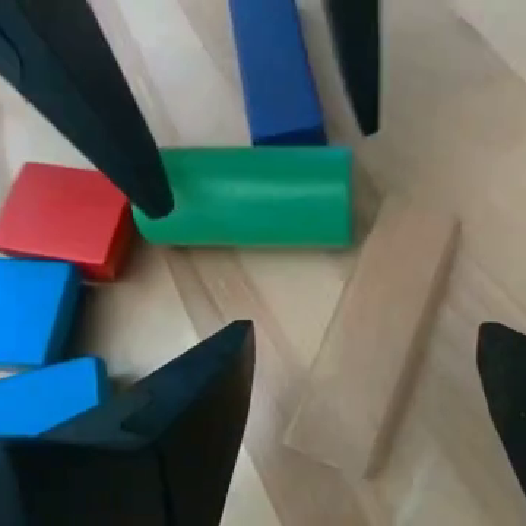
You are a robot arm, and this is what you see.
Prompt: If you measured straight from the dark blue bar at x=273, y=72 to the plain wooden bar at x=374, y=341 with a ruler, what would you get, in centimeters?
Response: About 9.5cm apart.

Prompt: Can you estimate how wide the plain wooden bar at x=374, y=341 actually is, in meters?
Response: I'd say 0.027m.

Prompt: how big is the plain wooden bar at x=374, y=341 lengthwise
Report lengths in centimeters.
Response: It's about 8.1cm long.

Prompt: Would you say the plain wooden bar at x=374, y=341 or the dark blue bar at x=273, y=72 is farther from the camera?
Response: The dark blue bar.

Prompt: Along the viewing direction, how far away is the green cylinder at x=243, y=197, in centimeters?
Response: Around 13.1cm.

